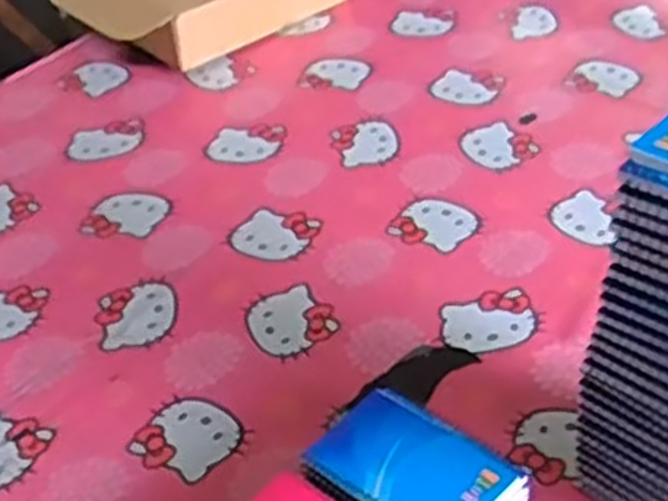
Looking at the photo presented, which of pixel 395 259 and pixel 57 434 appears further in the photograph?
pixel 395 259

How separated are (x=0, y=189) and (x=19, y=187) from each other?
20 millimetres

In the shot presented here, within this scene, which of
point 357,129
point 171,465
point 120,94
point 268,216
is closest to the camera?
point 171,465

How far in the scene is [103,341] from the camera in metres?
0.887

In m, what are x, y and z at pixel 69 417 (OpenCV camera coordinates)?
(-0.218, 0.138, 0.820)

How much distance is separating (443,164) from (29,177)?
451 millimetres

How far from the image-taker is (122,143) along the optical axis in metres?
1.144

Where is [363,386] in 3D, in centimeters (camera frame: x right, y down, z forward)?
(2.4, 11.2, 79.9)

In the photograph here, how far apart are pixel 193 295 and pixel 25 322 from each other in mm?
154

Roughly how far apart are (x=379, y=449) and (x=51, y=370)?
0.334m

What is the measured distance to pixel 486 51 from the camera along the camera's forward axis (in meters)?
1.208

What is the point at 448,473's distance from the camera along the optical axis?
2.156 ft

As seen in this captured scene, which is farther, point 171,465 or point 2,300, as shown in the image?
point 2,300

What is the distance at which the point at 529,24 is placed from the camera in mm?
1255

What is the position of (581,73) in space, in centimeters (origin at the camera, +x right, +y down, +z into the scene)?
(29.1, -20.8, 115.2)

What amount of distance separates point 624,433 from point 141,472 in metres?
0.373

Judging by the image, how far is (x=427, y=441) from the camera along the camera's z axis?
68.1 cm

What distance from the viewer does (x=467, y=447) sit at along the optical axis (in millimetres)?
675

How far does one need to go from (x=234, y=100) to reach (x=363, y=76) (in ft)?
0.513

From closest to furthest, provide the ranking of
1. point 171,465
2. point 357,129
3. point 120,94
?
point 171,465
point 357,129
point 120,94

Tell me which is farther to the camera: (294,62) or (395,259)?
(294,62)

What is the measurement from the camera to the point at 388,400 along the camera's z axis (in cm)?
72.1

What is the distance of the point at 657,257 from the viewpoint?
529 millimetres
